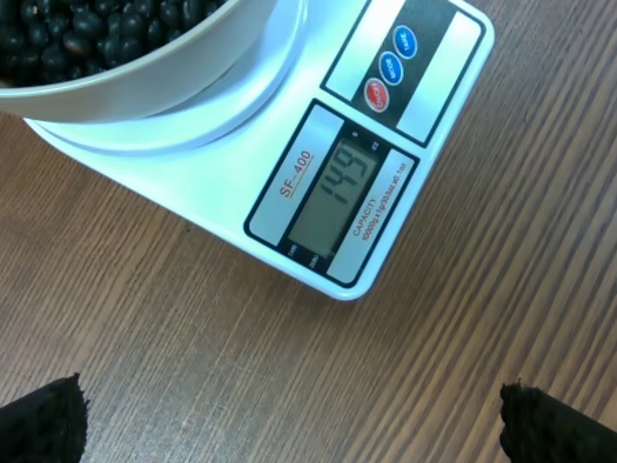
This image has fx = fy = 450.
Prompt: In the eye-in-hand camera, how far vertically is the display at pixel (344,185) from the gripper's approach line (cm)? Roughly is fine.
Response: 1 centimetre up

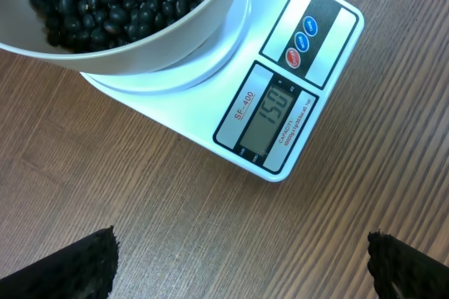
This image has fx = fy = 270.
Prompt: In the eye-in-hand camera, how far vertically is the display at pixel (273,112) from the gripper's approach line (cm)? Roughly is fine.
Response: 1 centimetre up

